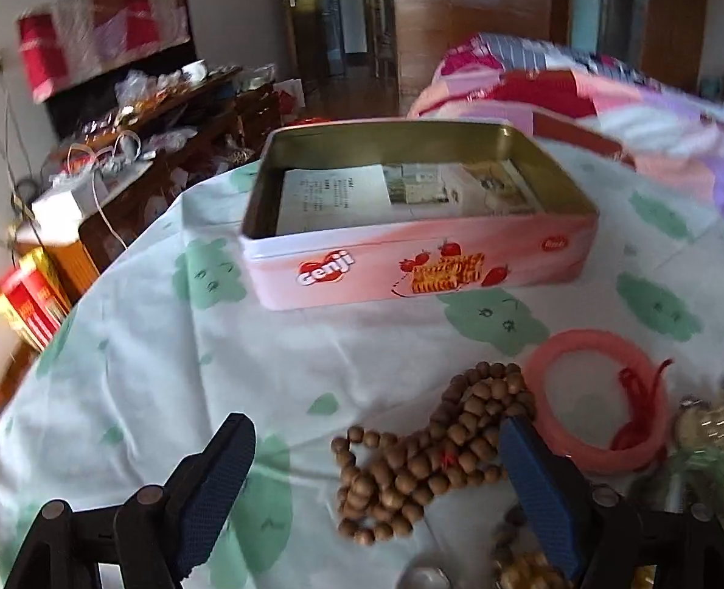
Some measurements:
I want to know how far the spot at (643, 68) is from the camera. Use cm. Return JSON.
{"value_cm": 183.7}
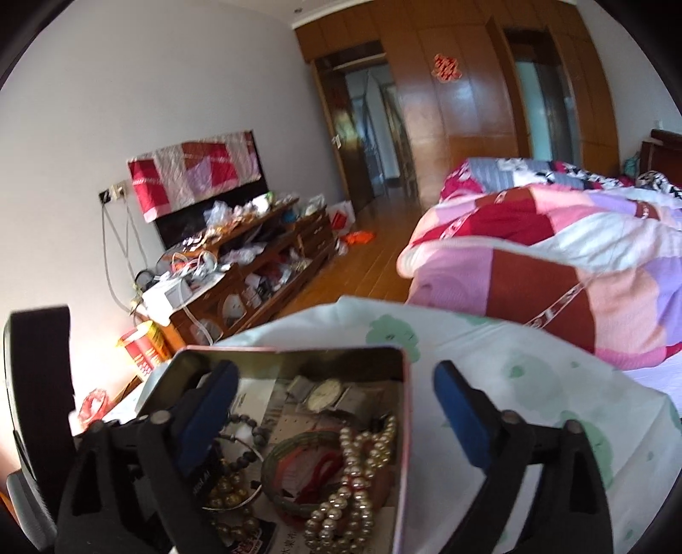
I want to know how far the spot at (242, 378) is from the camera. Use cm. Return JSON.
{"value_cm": 22.8}
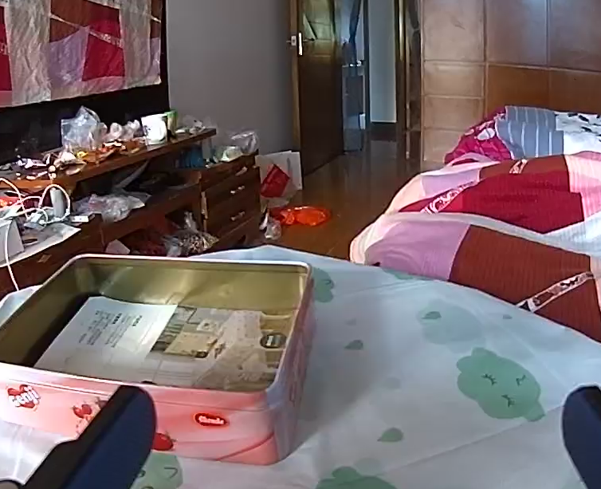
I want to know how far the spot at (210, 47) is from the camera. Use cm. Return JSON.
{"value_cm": 241.2}
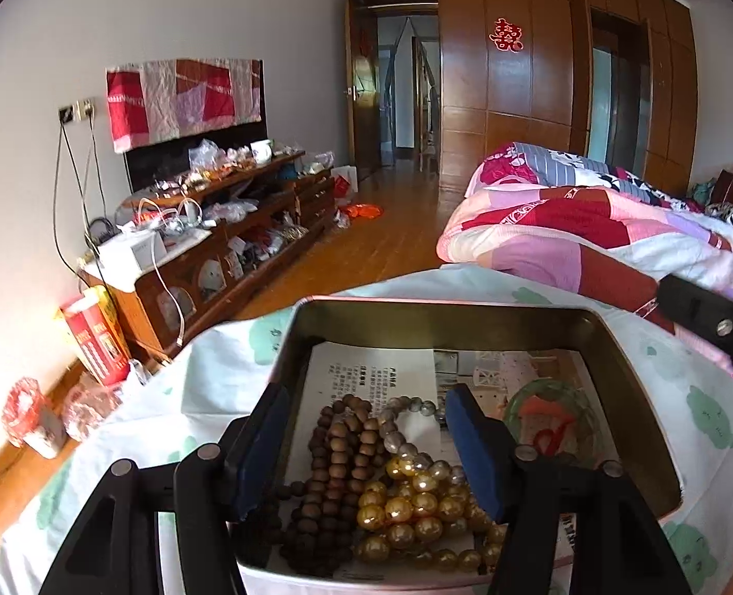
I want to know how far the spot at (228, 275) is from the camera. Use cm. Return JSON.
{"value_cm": 121.4}
